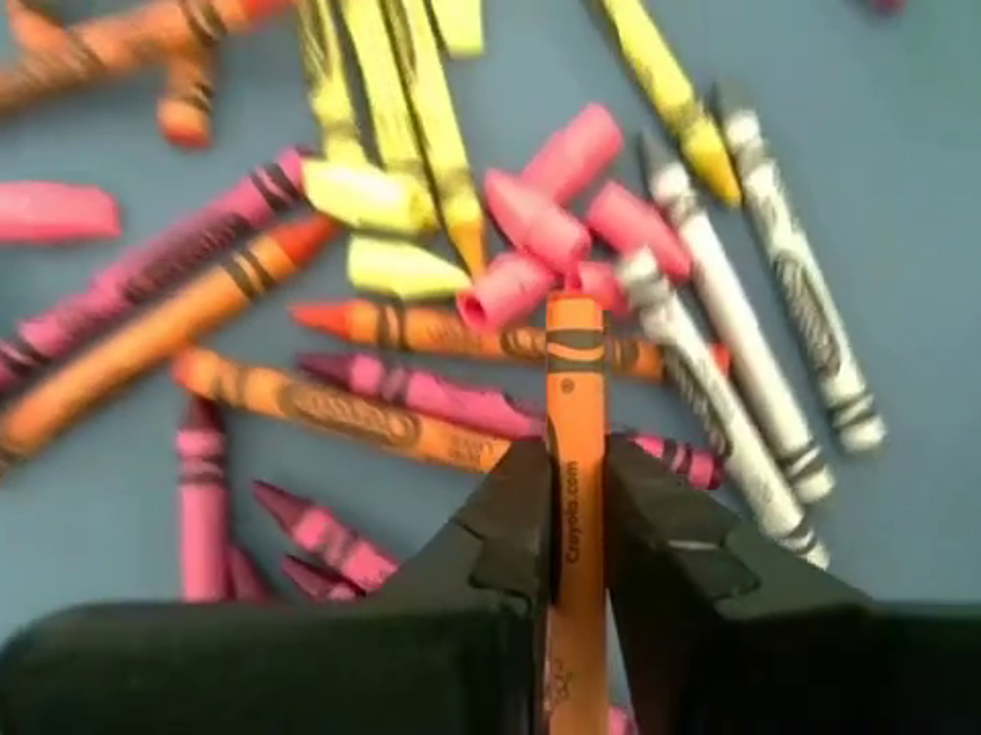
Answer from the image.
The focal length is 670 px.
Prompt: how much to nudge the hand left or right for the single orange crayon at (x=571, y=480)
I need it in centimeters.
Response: 0.2 centimeters to the left

